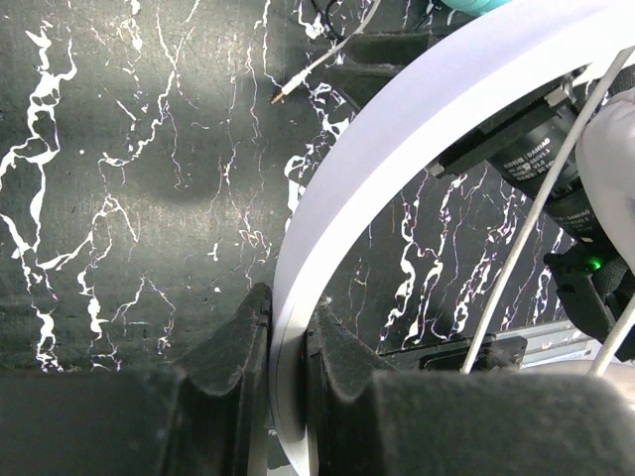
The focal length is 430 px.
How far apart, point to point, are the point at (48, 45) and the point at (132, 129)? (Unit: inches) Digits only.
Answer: 2.7
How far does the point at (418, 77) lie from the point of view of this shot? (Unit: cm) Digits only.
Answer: 8.8
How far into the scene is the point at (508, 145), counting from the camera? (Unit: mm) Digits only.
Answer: 242
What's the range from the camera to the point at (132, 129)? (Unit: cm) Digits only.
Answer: 29.3
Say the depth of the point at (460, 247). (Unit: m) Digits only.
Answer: 0.505
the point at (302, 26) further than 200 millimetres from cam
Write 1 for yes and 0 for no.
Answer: 1
